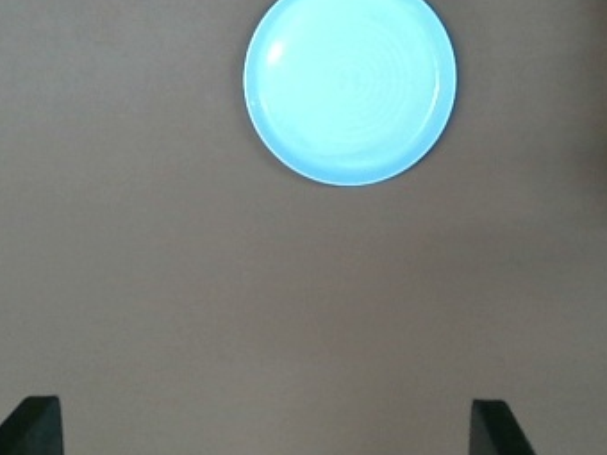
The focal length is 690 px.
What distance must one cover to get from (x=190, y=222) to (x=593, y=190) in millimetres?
373

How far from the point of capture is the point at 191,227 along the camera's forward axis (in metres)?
0.65

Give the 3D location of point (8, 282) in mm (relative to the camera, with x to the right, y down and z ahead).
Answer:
(-286, 53, 675)

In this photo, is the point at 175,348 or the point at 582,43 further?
the point at 175,348

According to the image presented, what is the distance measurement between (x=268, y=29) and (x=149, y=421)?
0.40m

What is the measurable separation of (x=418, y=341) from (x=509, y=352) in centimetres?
8.7

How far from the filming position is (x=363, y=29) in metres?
0.60

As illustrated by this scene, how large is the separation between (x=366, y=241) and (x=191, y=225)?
0.16 m

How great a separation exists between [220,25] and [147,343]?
0.31 meters

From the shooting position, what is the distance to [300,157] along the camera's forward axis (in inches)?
24.58

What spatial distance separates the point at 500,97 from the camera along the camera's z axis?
2.010 ft

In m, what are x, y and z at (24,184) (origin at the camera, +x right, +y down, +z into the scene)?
(-0.264, -0.041, 0.654)

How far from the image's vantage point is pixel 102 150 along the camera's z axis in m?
0.64

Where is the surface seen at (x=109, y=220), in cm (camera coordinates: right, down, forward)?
(-18.3, -0.7, 65.6)

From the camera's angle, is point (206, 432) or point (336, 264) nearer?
point (336, 264)

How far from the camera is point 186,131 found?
2.082 feet

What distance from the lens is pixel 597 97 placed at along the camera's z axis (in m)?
0.61

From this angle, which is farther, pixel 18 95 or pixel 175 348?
pixel 175 348

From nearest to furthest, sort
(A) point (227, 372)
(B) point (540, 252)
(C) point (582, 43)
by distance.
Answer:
(C) point (582, 43)
(B) point (540, 252)
(A) point (227, 372)

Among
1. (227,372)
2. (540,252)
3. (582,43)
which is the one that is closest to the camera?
(582,43)

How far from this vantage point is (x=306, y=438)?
0.69m

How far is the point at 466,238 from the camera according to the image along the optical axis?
0.64m

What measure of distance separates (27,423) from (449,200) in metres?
0.53
